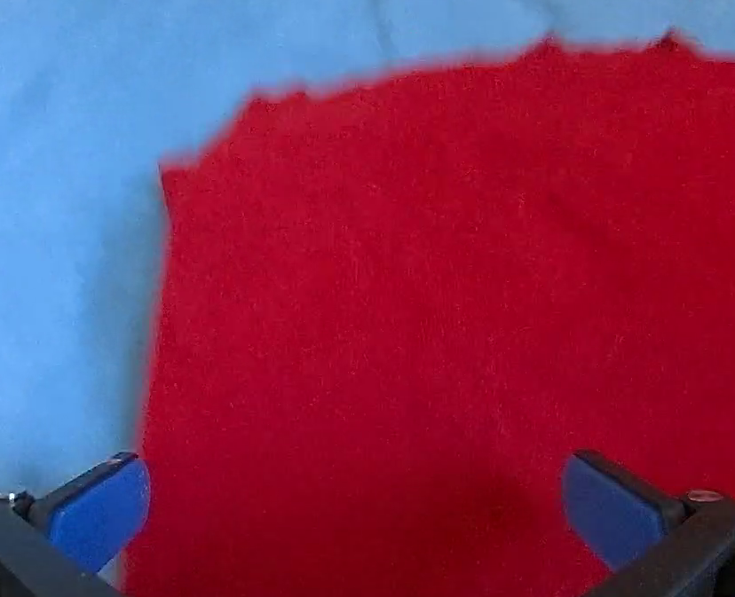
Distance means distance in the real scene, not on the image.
* **pixel [732, 180] / pixel [275, 167] distance:** 193 mm.
* **red garment pixel:** [540, 271]
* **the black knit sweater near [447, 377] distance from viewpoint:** No black knit sweater in this image.
